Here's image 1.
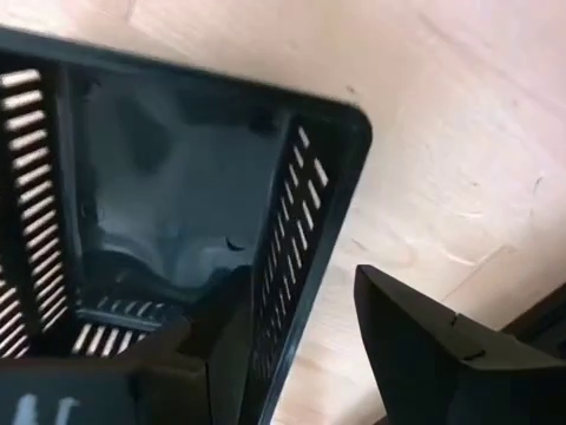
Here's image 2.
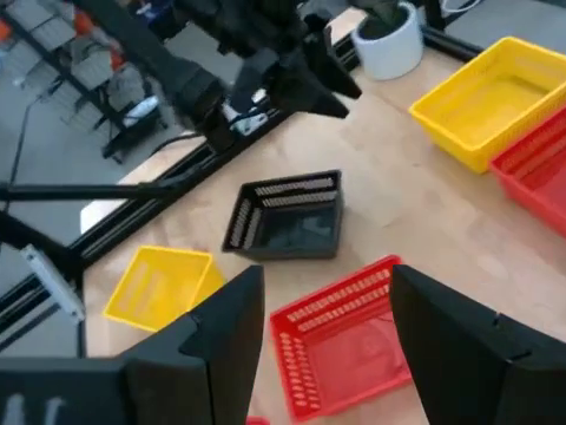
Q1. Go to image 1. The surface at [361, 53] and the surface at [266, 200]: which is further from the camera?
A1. The surface at [266, 200].

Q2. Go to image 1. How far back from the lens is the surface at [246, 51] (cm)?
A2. 13.1 cm.

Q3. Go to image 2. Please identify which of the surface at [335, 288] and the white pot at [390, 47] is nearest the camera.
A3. The surface at [335, 288].

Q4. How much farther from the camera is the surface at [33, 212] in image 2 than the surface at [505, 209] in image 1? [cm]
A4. 258.0 cm.

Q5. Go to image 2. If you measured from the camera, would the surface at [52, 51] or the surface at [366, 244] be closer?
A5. The surface at [366, 244].

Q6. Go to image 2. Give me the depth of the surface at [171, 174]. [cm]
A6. 71.4 cm.

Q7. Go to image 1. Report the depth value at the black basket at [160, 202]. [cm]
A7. 15.6 cm.

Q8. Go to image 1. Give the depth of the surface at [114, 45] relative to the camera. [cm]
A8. 13.2 cm.

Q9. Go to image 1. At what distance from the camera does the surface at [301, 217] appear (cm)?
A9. 12.2 cm.

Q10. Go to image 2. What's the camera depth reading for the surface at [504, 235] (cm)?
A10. 39.4 cm.

